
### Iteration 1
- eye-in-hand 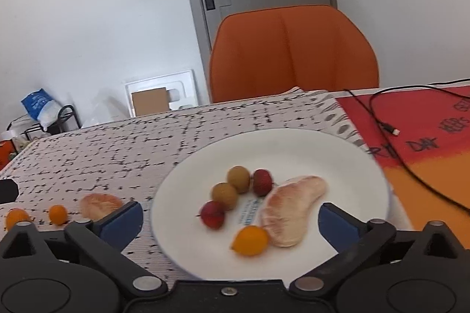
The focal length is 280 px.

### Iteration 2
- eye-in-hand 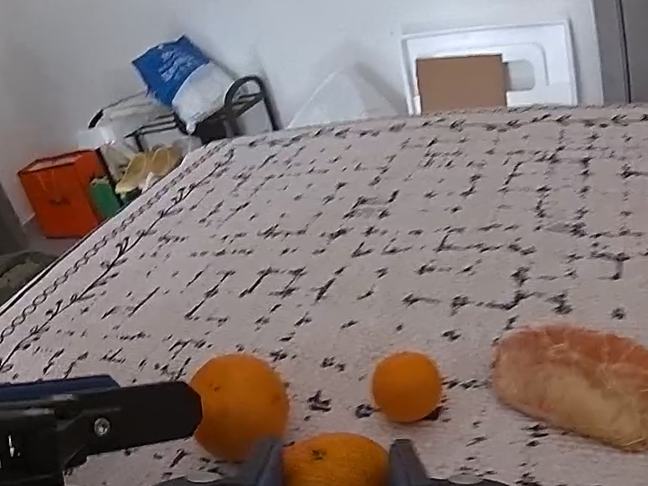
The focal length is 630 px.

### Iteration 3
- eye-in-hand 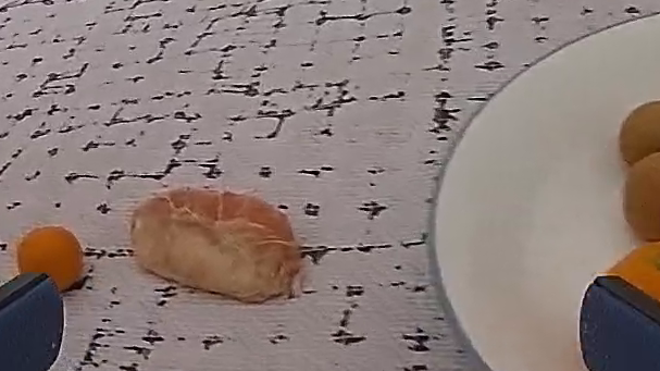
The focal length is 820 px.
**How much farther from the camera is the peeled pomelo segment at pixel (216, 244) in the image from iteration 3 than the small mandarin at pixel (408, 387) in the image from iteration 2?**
5.8 centimeters

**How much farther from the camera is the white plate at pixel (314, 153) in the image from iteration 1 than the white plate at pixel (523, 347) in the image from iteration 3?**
9.4 centimeters

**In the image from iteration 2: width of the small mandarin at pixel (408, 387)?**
2.5 centimeters

